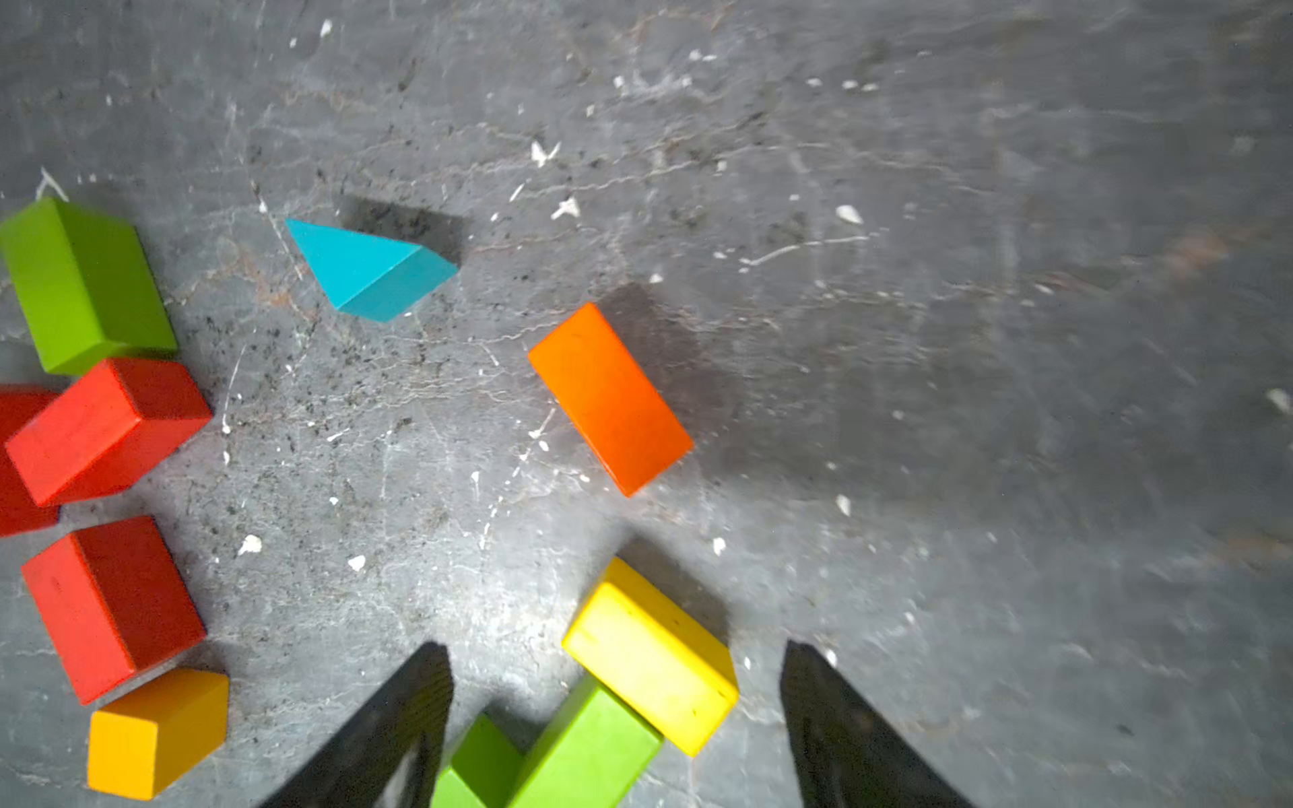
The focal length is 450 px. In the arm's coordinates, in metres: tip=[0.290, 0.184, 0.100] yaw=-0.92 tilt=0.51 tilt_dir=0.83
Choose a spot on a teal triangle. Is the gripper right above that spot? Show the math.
Teal triangle: pixel (347, 256)
Where the gripper would land: (650, 546)
Gap right in the image: about -0.110 m
Gap up in the image: about 0.103 m
Image right, in the arm's axes = (cos(yaw), sin(yaw)) = (cos(-0.92), sin(-0.92)) = (0.606, -0.796)
Image up, in the arm's axes = (-sin(yaw), cos(yaw)) = (0.796, 0.606)
Move = gap right * image right + gap up * image up = -0.110 * (0.606, -0.796) + 0.103 * (0.796, 0.606) = (0.015, 0.150) m
New position = tip + move = (0.290, 0.184) + (0.015, 0.150) = (0.305, 0.334) m
Length of the move = sqrt(0.015^2 + 0.150^2) = 0.151 m
Lined up (within 0.02 m)? 0.151 >= 0.02, so no
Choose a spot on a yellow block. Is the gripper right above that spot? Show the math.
Yellow block: pixel (635, 637)
Where the gripper would land: (650, 546)
Gap right in the image: about -0.005 m
Gap up in the image: about -0.023 m
Image right, in the arm's axes = (cos(yaw), sin(yaw)) = (cos(-0.92), sin(-0.92)) = (0.606, -0.796)
Image up, in the arm's axes = (-sin(yaw), cos(yaw)) = (0.796, 0.606)
Move = gap right * image right + gap up * image up = -0.005 * (0.606, -0.796) + (-0.023) * (0.796, 0.606) = (-0.021, -0.010) m
New position = tip + move = (0.290, 0.184) + (-0.021, -0.010) = (0.269, 0.174) m
Length of the move = sqrt((-0.021)^2 + (-0.010)^2) = 0.023 m
Lined up (within 0.02 m)? 0.023 >= 0.02, so no
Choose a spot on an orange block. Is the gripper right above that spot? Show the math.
Orange block: pixel (603, 391)
Where the gripper would land: (650, 546)
Gap right in the image: about -0.016 m
Gap up in the image: about 0.057 m
Image right, in the arm's axes = (cos(yaw), sin(yaw)) = (cos(-0.92), sin(-0.92)) = (0.606, -0.796)
Image up, in the arm's axes = (-sin(yaw), cos(yaw)) = (0.796, 0.606)
Move = gap right * image right + gap up * image up = -0.016 * (0.606, -0.796) + 0.057 * (0.796, 0.606) = (0.036, 0.047) m
New position = tip + move = (0.290, 0.184) + (0.036, 0.047) = (0.326, 0.231) m
Length of the move = sqrt(0.036^2 + 0.047^2) = 0.059 m
Lined up (within 0.02 m)? 0.059 >= 0.02, so no
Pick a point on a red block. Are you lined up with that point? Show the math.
Red block: pixel (132, 411)
Where the gripper would land: (650, 546)
Gap right in the image: about -0.200 m
Gap up in the image: about 0.051 m
Image right, in the arm's axes = (cos(yaw), sin(yaw)) = (cos(-0.92), sin(-0.92)) = (0.606, -0.796)
Image up, in the arm's axes = (-sin(yaw), cos(yaw)) = (0.796, 0.606)
Move = gap right * image right + gap up * image up = -0.200 * (0.606, -0.796) + 0.051 * (0.796, 0.606) = (-0.081, 0.190) m
New position = tip + move = (0.290, 0.184) + (-0.081, 0.190) = (0.209, 0.374) m
Length of the move = sqrt((-0.081)^2 + 0.190^2) = 0.207 m
Lined up (within 0.02 m)? 0.207 >= 0.02, so no
